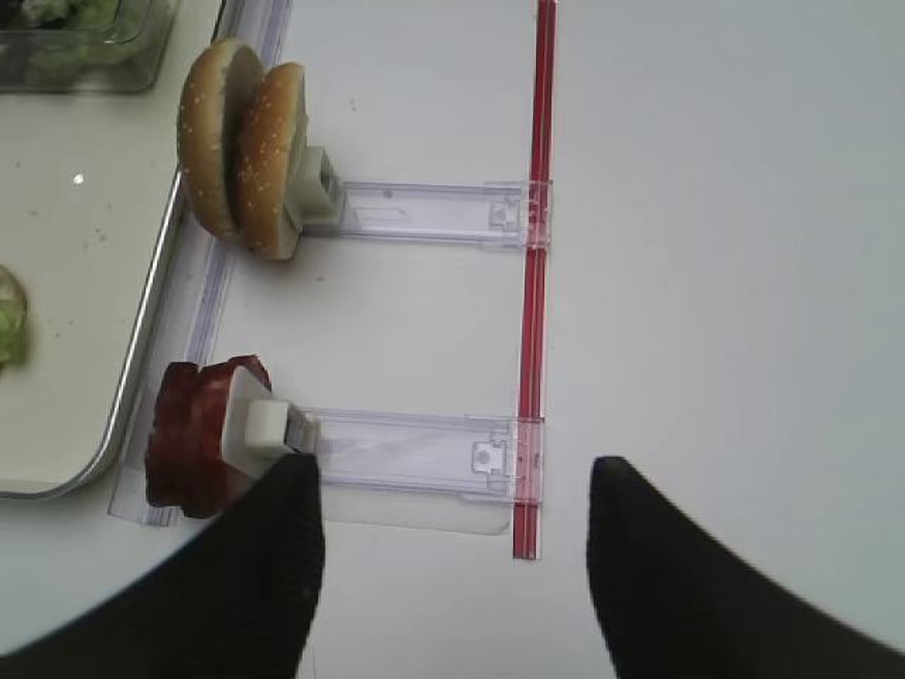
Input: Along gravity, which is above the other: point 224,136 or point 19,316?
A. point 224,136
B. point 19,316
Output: A. point 224,136
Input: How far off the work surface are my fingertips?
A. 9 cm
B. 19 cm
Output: B. 19 cm
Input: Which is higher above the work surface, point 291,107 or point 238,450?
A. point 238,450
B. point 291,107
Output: B. point 291,107
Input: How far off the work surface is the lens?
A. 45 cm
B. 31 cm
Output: B. 31 cm
